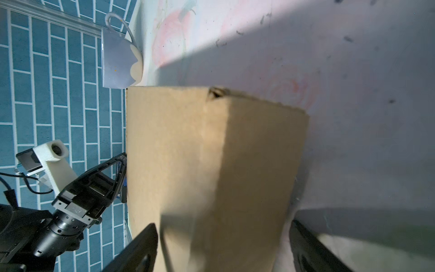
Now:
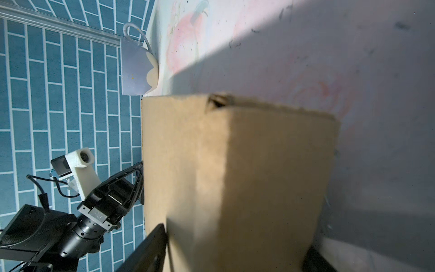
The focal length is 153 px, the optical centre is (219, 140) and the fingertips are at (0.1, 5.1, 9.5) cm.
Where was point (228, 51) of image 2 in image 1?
[214, 49]
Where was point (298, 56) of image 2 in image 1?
[275, 57]
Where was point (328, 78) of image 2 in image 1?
[297, 77]
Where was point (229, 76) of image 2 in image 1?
[215, 72]
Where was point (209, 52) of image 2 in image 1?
[196, 49]
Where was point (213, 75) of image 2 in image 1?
[200, 70]
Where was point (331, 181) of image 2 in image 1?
[301, 162]
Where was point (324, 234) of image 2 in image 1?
[293, 205]
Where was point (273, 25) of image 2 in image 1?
[256, 29]
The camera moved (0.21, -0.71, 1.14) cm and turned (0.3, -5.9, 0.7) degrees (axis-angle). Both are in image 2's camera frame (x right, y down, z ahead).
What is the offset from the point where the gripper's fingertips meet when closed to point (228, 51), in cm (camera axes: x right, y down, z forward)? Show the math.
In image 1: (214, 49)
Lens distortion: small
Without the rotation = (214, 49) rotated by (-0.3, 5.9, -0.7) degrees = (229, 50)
Disparity in x = 229 - 228 = 1 px, too small to triangulate
Depth ≈ 14.5 cm
Right of the camera ≈ 0.8 cm
Down from the camera ≈ -7.9 cm
Offset = (right, down, depth) - fingertips = (0.8, -7.9, 14.5) - (0.1, 5.1, 9.5) = (0.7, -13.0, 5.0) cm
If I closed now, would that point be between the fingertips? no
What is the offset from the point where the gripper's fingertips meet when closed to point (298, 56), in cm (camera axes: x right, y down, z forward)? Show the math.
In image 1: (275, 57)
Lens distortion: small
Without the rotation = (275, 57) rotated by (-0.3, 5.9, -0.7) degrees = (292, 54)
Disparity in x = 292 - 298 = -6 px, too small to triangulate
Depth ≈ 8.9 cm
Right of the camera ≈ 4.6 cm
Down from the camera ≈ -4.6 cm
Offset = (right, down, depth) - fingertips = (4.6, -4.6, 8.9) - (0.1, 5.1, 9.5) = (4.5, -9.7, -0.6) cm
If I closed now, would that point be between the fingertips? no
